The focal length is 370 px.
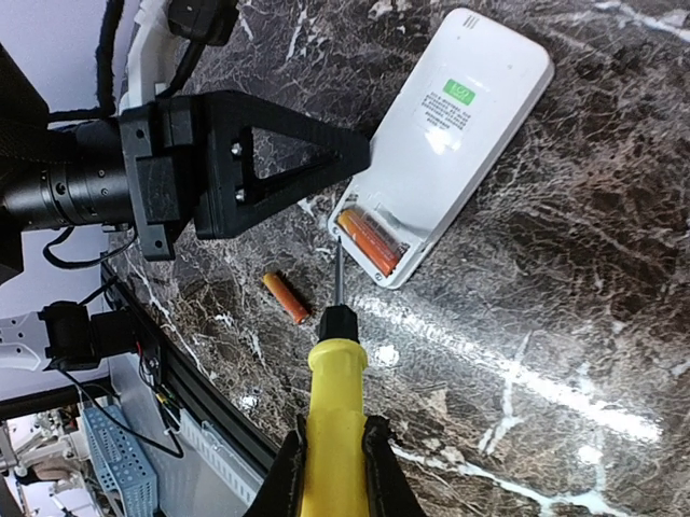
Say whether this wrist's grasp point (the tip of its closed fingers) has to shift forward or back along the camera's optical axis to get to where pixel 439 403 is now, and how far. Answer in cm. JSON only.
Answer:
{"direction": "forward", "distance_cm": 8.9}

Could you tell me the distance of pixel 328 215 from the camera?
0.221m

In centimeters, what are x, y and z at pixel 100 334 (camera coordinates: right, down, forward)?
(-30.9, 10.0, 41.4)

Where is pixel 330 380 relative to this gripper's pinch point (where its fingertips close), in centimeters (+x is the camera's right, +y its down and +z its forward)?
(-0.2, -1.8, 0.6)

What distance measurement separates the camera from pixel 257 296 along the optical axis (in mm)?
276

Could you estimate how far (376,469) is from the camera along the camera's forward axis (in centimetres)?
7.2

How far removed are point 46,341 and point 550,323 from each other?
0.480m

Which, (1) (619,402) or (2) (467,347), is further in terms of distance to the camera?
(2) (467,347)

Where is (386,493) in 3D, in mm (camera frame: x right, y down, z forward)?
(10, 47, 63)

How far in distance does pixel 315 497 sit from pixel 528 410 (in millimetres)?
134

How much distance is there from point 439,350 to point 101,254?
0.645m

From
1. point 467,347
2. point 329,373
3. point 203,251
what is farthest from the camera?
point 203,251

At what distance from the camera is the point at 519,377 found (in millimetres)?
154

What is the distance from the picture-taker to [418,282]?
0.186m

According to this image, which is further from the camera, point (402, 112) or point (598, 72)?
point (402, 112)

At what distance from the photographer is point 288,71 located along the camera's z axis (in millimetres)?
232

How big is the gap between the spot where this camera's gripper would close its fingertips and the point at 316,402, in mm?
14

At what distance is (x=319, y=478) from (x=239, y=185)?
0.126m

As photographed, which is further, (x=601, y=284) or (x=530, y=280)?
(x=530, y=280)

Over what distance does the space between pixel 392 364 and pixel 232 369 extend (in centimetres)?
17.3

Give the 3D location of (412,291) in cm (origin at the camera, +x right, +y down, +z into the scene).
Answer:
(4.0, 1.7, 18.8)

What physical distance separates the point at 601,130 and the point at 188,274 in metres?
0.351

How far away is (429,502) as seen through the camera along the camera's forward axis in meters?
0.190

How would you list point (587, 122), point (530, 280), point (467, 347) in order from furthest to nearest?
point (467, 347)
point (530, 280)
point (587, 122)

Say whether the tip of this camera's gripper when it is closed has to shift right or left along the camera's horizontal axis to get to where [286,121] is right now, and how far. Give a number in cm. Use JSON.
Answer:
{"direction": "left", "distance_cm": 2.2}

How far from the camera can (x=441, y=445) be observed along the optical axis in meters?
0.183

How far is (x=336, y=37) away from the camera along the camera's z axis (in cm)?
20.2
